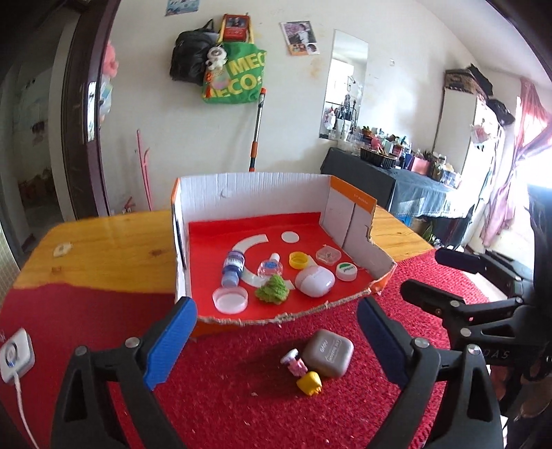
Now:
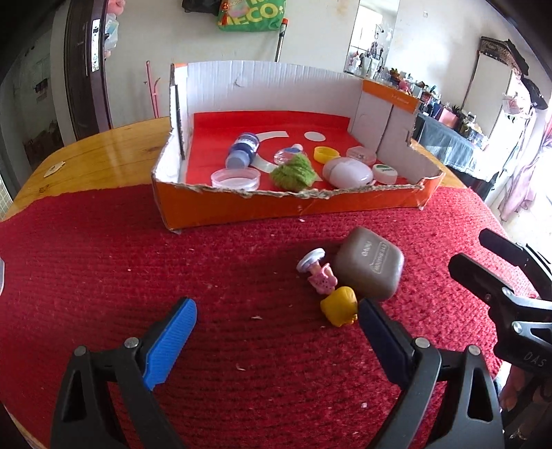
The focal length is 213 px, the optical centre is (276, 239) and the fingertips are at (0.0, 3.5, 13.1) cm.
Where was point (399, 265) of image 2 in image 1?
[348, 353]
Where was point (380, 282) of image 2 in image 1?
[333, 368]
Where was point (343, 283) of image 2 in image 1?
[310, 369]
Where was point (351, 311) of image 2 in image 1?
[316, 385]
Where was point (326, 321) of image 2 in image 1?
[301, 392]
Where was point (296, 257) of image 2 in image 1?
[278, 355]
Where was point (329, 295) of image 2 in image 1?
[302, 377]
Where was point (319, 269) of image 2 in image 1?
[295, 362]
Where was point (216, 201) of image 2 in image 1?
[221, 327]
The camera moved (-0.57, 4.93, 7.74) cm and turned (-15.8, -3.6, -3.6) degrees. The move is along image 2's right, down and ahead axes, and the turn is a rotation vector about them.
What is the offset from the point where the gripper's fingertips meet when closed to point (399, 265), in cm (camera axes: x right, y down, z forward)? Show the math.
Match in image 1: (348, 353)
Lens distortion: too large to triangulate
Estimated depth ≈ 13.1 cm
Right of the camera ≈ 8.6 cm
Down from the camera ≈ 1.8 cm
Offset = (right, down, depth) - fingertips = (8.6, 1.8, 13.1) - (0.0, 3.5, 13.1) = (8.6, -1.7, 0.0) cm
Is that point where the fingertips would close? no
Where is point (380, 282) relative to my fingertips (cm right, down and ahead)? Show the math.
Match in image 1: (333, 368)
Lens distortion: significant, but it mostly cancels in the depth
Corrected for the turn = (333, 368) rotated by (15.8, 3.6, 3.6) degrees = (334, 302)
Disparity in x = 334 - 380 = -46 px
Pixels from centre = 334 - 276 = 58 px
Depth = (focal length · move right - pixels from centre · move ahead) / disparity = (213 · (-0.57) - 58 · 7.74) / (-46) = (-121.41 - 448.92) / (-46) = -570.33 / (-46) = 12.4 cm
Right of the camera ≈ 6.7 cm
Down from the camera ≈ 2.8 cm
Offset = (right, down, depth) - fingertips = (6.7, 2.8, 12.4) - (0.0, 3.5, 13.1) = (6.7, -0.7, -0.7) cm
Is that point where the fingertips would close? no
